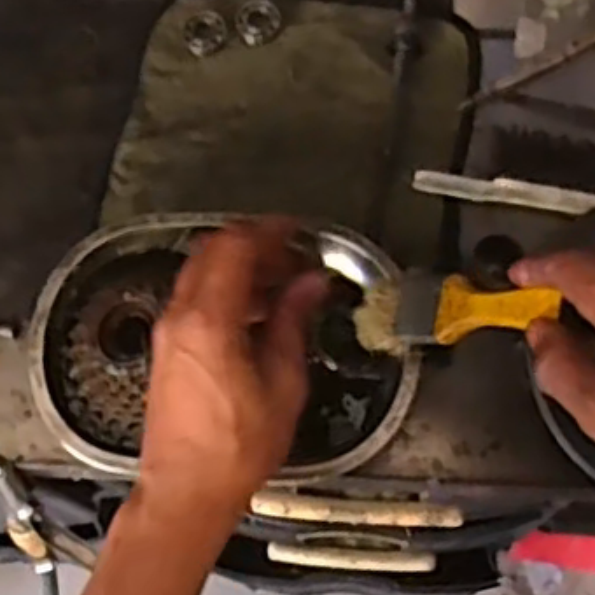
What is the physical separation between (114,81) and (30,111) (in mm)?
61

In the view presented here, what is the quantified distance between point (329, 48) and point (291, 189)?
0.106 meters

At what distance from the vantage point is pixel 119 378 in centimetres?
57.0

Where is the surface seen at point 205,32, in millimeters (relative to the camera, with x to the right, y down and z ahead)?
(-63, -181, 684)

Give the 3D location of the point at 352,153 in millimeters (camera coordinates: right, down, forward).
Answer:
(36, -94, 661)

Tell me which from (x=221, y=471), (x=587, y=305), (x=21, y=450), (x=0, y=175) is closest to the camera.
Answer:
(x=587, y=305)

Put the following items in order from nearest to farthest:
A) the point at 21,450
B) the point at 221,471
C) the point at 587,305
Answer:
the point at 587,305, the point at 221,471, the point at 21,450

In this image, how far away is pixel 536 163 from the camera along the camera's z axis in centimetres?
64.5

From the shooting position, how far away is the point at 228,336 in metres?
0.456

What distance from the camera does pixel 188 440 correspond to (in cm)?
45.6

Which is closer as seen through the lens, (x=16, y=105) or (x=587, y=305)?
(x=587, y=305)

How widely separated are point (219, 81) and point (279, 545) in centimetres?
41.9

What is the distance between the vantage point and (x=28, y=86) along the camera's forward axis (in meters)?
0.687

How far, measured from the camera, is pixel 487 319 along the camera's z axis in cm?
49.8

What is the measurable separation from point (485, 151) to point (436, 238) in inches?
2.68

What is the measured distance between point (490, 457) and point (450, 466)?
0.081ft

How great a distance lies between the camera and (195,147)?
665mm

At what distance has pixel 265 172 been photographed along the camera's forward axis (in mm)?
659

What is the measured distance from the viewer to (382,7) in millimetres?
684

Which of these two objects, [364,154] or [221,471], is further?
[364,154]

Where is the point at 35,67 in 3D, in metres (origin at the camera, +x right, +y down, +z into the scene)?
(-0.180, -0.158, 0.690)

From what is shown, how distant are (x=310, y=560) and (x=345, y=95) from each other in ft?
1.391

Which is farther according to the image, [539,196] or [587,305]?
[539,196]
